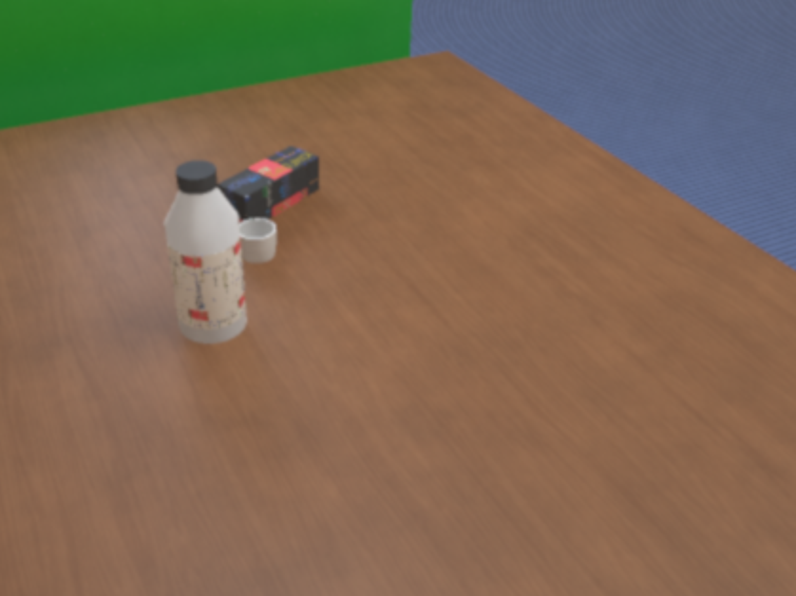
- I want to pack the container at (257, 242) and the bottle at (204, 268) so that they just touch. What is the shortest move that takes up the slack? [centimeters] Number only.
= 6
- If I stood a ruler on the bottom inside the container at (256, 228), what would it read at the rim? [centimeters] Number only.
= 2
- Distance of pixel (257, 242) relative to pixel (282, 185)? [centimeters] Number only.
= 10
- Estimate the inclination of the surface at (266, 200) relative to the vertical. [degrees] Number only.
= 0
